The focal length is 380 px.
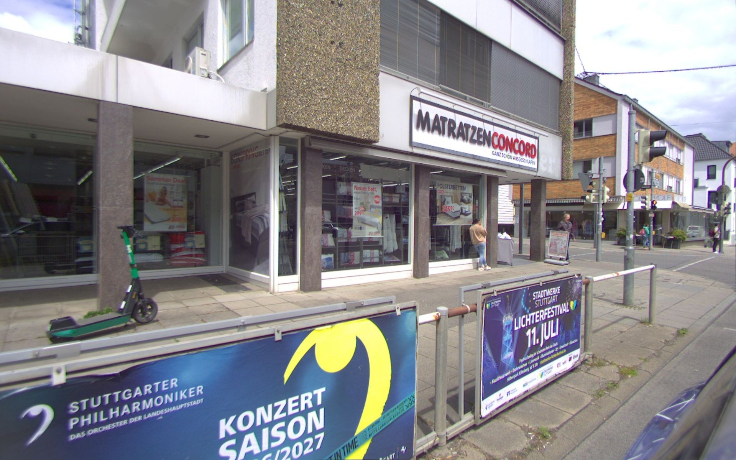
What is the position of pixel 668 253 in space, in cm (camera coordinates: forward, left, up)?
(1890, -1516, -135)

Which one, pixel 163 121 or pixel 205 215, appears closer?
pixel 163 121

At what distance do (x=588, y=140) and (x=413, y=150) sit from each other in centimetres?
2367

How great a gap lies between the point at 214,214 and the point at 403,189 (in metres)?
4.91

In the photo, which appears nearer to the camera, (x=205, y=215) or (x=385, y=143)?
(x=385, y=143)

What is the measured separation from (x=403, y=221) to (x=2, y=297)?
8.21 m

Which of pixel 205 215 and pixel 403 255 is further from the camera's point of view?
pixel 403 255

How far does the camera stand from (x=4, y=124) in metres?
6.51

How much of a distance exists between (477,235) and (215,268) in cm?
708

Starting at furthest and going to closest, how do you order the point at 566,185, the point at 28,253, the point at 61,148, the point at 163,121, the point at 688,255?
the point at 566,185, the point at 688,255, the point at 61,148, the point at 28,253, the point at 163,121

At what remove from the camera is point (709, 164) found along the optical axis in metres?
44.8

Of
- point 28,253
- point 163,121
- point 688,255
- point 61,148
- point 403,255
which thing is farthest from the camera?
point 688,255

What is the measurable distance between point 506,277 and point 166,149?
8.63 m

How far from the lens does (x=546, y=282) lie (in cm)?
903

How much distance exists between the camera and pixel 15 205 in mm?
7789

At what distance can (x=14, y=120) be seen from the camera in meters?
6.39

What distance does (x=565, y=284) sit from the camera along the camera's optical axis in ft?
28.9

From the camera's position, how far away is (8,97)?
5.16 meters

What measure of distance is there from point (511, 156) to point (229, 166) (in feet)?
26.2

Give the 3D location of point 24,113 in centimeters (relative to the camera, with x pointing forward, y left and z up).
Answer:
(597, 531, 170)

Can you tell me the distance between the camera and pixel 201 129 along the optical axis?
6975 mm

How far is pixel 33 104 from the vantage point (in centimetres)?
547

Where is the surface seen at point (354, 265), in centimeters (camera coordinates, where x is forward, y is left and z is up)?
(889, 21, -89)
